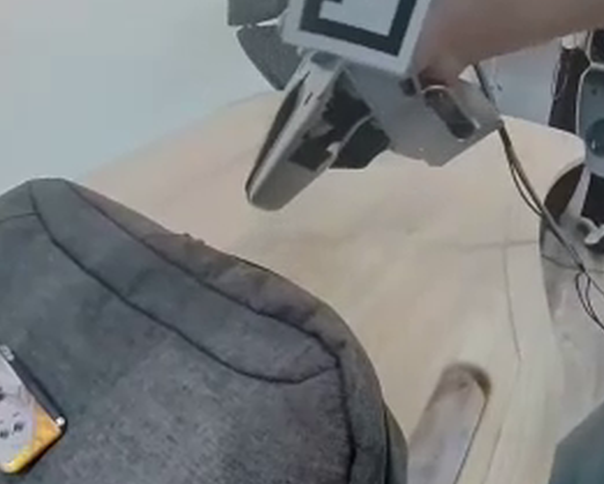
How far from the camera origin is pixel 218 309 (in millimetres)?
206

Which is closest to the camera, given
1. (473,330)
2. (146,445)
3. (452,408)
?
(146,445)

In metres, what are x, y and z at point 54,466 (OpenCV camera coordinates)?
(-0.131, 0.101, 0.136)

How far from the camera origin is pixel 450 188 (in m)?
0.39

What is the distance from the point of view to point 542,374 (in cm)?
17.3

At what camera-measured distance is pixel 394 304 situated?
0.24 meters

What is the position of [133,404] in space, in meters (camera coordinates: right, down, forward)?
(-0.090, 0.077, 0.160)

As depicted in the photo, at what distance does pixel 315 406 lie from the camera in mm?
140

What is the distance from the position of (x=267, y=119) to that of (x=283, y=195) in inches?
19.61

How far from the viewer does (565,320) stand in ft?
3.35

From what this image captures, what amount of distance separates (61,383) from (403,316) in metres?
0.22

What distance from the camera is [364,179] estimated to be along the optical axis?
423 mm

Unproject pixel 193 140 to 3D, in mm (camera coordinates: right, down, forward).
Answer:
(-197, -189, 659)

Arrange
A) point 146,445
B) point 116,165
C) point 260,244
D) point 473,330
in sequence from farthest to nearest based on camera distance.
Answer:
point 116,165 → point 260,244 → point 473,330 → point 146,445

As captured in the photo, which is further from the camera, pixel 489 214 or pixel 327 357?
pixel 489 214

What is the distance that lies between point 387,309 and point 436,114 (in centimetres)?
13.1

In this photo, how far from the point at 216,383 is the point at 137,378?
0.05 meters

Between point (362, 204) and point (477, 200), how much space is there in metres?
0.13

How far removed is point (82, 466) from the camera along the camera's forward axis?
0.444 feet

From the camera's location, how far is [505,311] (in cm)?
22.2

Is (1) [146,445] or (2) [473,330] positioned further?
(2) [473,330]

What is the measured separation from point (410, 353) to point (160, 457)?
0.506 ft

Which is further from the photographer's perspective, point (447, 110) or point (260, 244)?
point (260, 244)
